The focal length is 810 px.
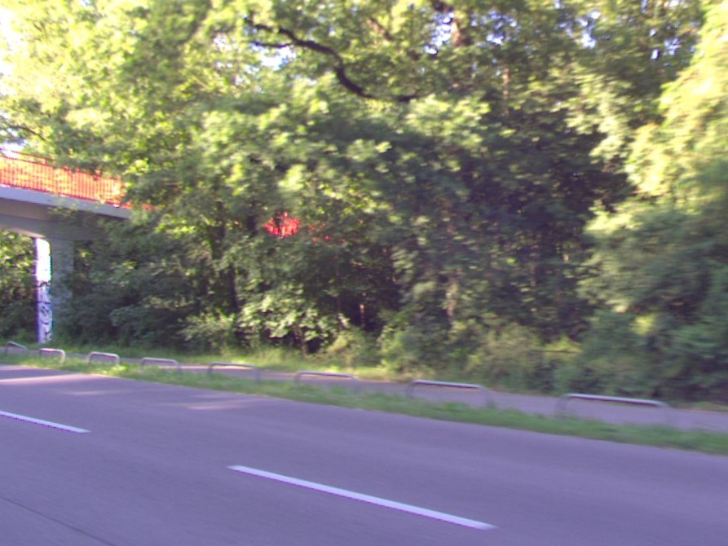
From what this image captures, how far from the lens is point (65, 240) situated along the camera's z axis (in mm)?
33217

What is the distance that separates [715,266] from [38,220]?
26.6 m

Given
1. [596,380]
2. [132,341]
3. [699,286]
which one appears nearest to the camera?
[699,286]

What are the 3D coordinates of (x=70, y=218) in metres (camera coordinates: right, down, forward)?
(-9.67, -1.75, 29.30)

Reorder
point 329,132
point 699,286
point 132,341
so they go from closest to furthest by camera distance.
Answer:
1. point 699,286
2. point 329,132
3. point 132,341

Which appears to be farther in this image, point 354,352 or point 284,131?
point 354,352

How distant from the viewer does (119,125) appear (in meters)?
23.8

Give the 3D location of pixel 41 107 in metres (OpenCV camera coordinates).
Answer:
(-16.92, -8.60, 46.95)

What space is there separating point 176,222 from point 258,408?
18141mm

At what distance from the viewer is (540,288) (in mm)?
16571

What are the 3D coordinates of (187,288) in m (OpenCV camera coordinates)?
(-5.14, 0.46, 25.40)

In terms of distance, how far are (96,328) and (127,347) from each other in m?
2.94

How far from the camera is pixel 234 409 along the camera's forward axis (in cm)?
1117

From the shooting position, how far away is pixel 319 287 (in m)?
23.7

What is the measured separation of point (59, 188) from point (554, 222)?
82.1ft

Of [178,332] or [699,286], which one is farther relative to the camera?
[178,332]

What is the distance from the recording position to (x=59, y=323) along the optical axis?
95.1ft

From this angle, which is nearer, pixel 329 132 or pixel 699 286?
pixel 699 286

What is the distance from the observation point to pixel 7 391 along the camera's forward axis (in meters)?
14.4

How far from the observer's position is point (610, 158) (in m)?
15.8

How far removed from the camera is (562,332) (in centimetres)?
1538

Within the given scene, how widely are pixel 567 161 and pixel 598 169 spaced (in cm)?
418

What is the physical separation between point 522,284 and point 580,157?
3.38 meters
